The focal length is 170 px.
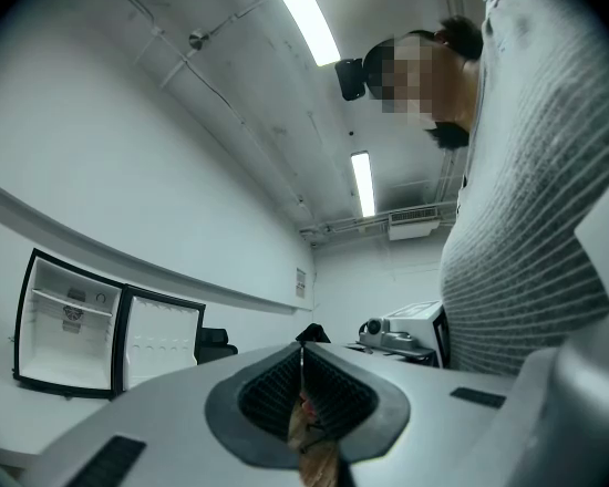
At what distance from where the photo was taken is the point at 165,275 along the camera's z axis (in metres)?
1.153

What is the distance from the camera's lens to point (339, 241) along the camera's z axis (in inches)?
161.45

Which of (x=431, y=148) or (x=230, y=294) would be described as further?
(x=431, y=148)

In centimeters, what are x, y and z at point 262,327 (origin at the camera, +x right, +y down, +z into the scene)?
(-58.0, 116.3, 211.5)

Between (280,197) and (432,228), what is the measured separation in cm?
324.5

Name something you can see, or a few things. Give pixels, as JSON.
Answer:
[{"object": "fridge", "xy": [68, 323]}]

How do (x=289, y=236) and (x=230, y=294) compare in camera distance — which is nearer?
(x=230, y=294)

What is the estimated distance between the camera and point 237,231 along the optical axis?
77.58 inches

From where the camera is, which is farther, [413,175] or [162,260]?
[413,175]

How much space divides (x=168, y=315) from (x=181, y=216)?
1073 mm

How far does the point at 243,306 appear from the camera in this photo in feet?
6.170

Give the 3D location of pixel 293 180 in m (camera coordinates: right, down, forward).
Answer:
(-0.166, -1.012, 2.635)

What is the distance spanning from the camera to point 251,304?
2022mm

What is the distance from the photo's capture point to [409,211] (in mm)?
3117

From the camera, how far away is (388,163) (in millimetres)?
2527

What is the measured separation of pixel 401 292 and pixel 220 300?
331.5cm

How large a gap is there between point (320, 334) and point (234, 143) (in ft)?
8.602

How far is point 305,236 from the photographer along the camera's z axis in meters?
3.856
